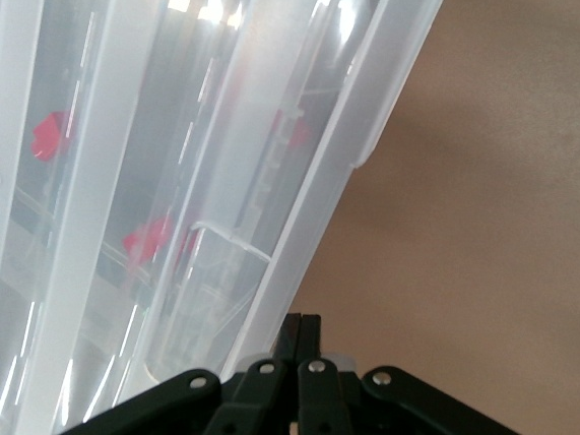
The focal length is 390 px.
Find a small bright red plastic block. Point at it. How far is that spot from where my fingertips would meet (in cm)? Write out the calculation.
Where the fingertips would meet: pixel (301, 335), depth ≈ 16.4 cm
Small bright red plastic block: pixel (51, 140), depth ≈ 19.8 cm
Ahead = object depth − fingertip depth = 19.8 − 16.4 = 3.4 cm
Right of the fingertips ≈ -13.0 cm
Down from the fingertips ≈ -8.6 cm
Total distance = √(ahead² + right² + down²) = √(3.4² + (-13.0)² + (-8.6)²) = 16.0 cm
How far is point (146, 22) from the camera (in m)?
0.17
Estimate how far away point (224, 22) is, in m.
0.18
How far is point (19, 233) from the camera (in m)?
0.22
